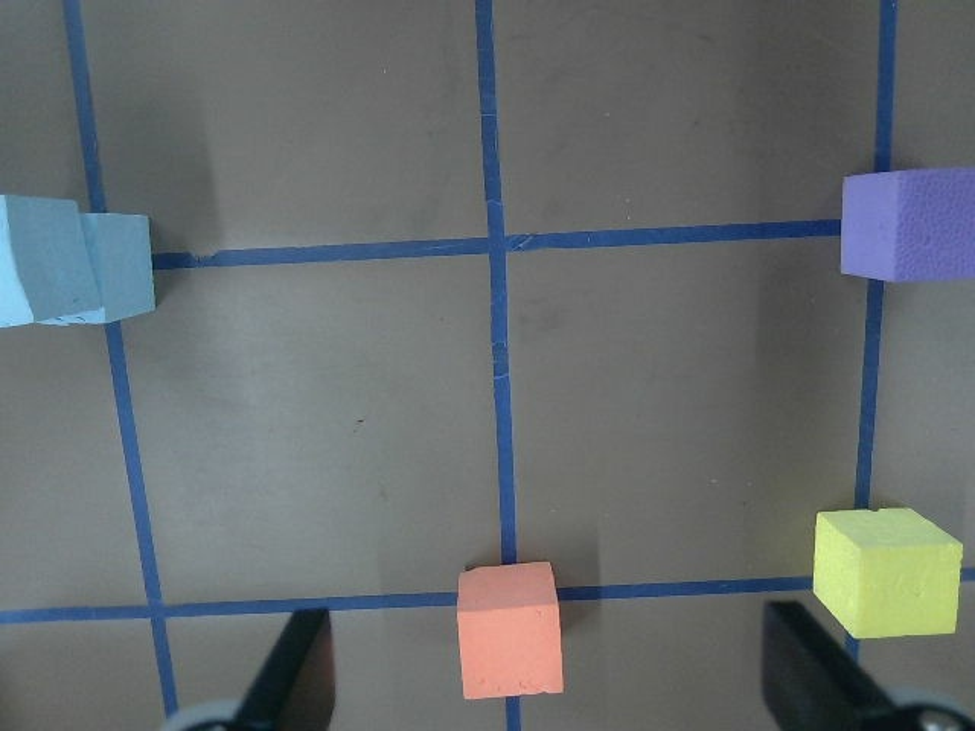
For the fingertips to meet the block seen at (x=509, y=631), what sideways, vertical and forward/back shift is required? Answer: 0.1cm left, 13.0cm down, 25.2cm forward
